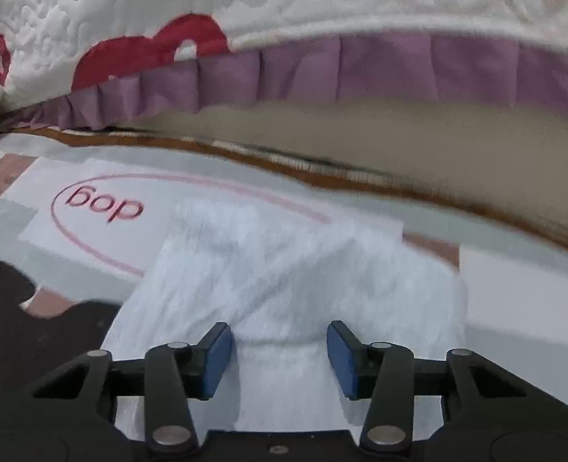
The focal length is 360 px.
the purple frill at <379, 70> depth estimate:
21.1 centimeters
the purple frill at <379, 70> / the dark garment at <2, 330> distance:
29.9 centimeters
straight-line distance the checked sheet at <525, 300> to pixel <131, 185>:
31.4 centimeters
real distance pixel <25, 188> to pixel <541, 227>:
46.8 centimeters
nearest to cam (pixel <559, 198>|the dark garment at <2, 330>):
The dark garment at <2, 330>
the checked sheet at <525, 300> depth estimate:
20.8 centimeters
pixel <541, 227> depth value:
25.8 centimeters
